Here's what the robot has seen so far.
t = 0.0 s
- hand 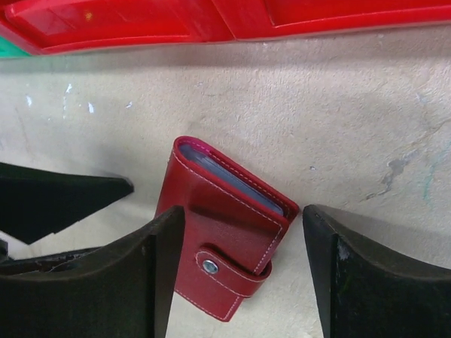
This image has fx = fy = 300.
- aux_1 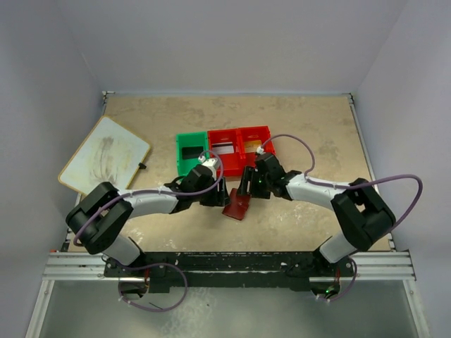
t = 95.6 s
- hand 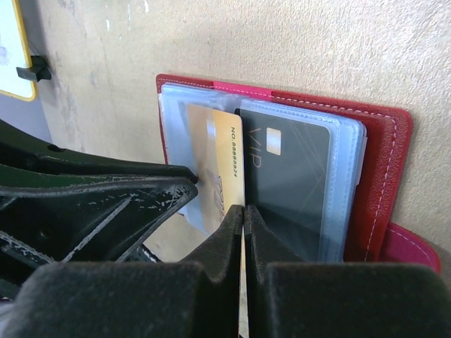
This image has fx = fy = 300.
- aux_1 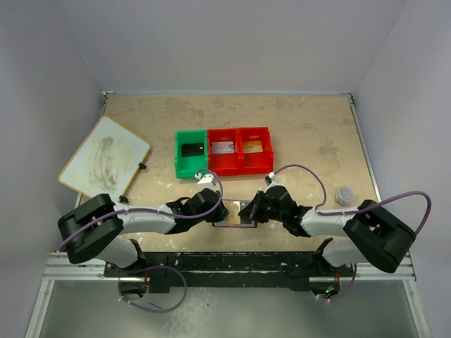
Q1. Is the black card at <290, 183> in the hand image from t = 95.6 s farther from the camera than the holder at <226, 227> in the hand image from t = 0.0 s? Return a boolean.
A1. false

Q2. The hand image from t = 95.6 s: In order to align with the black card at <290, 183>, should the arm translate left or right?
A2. right

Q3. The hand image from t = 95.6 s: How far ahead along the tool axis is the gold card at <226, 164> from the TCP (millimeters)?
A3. 19 millimeters

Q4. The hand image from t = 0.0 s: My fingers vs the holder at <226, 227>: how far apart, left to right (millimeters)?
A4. 9 millimeters to the left

